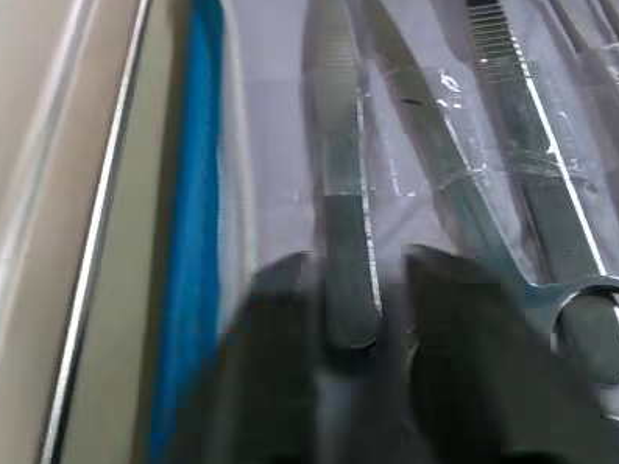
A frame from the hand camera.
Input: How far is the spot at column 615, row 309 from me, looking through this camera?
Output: About 101 mm from the camera.
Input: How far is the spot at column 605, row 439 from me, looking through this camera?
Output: About 64 mm from the camera.
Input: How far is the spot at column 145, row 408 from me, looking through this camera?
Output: About 102 mm from the camera.
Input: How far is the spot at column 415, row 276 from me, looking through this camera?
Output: About 94 mm from the camera.
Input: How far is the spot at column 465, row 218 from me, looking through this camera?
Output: About 113 mm from the camera.
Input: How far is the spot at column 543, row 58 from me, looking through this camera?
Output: About 140 mm from the camera.
